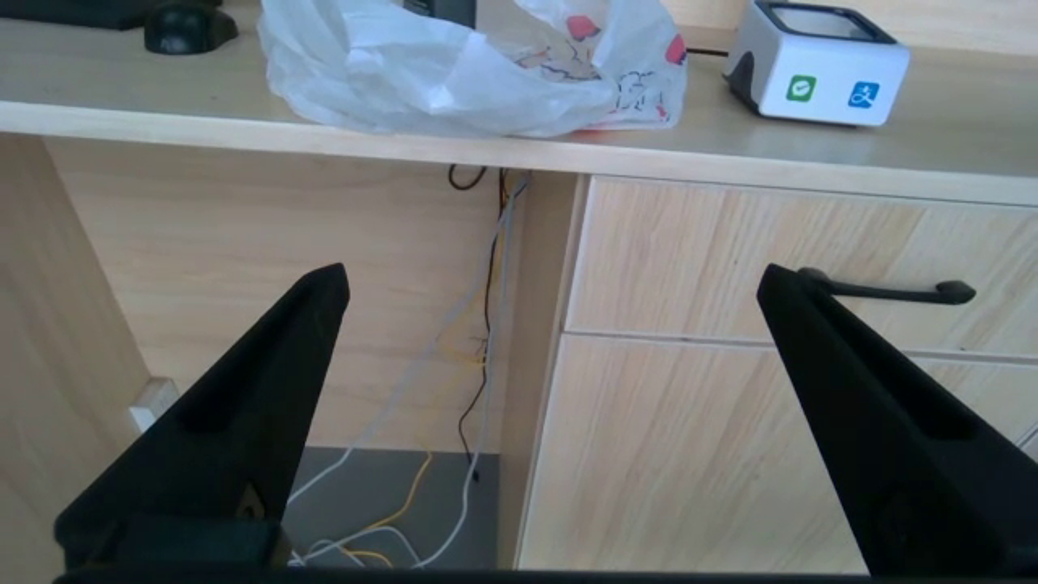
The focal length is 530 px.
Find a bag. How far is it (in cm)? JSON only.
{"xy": [377, 67], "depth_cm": 23.4}
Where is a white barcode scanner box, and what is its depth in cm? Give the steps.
Position in the image: (816, 67)
Edges: (730, 54), (906, 72)
Size in pixels = sqrt((906 - 730)^2 + (72 - 54)^2) = 177 px
Physical size: about 12.7 cm
Distance = focal length * physical size / size in pixels = 530 * 12.7 / 177 = 38.0 cm
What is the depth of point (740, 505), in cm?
59.9
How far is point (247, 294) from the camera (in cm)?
96.9
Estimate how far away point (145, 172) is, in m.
0.82
